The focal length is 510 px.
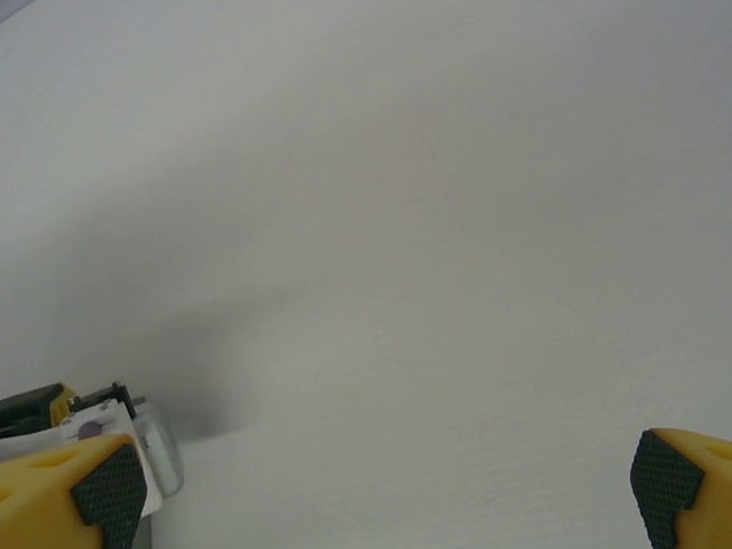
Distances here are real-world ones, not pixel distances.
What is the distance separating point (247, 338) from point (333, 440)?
7.7 cm

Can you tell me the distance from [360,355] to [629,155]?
0.527 feet

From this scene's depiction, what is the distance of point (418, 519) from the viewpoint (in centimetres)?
23.2

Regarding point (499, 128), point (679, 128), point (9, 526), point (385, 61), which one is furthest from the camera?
point (385, 61)

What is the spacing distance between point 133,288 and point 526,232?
0.813ft

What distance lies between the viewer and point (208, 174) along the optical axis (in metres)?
0.33

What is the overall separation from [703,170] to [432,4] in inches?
6.91

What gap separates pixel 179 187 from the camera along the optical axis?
34.0 centimetres

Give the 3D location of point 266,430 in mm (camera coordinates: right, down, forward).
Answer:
(-52, 83, 273)

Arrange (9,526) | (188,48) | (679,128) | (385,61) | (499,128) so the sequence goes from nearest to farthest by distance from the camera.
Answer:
(9,526), (679,128), (499,128), (385,61), (188,48)

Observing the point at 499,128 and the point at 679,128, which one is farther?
the point at 499,128

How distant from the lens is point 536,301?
0.23 metres

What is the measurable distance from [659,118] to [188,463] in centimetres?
30.0

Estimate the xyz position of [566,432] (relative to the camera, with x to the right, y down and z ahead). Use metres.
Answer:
(0.086, 0.067, 0.215)

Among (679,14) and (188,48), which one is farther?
(188,48)

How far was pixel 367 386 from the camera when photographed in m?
0.26

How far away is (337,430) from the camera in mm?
257

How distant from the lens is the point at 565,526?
0.681 feet

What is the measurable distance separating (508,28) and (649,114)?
3.54 inches

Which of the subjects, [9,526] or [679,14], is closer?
[9,526]

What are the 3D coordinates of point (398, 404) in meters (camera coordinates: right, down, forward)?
(0.016, 0.063, 0.248)

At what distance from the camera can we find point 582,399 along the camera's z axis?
0.21m

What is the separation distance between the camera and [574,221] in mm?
233
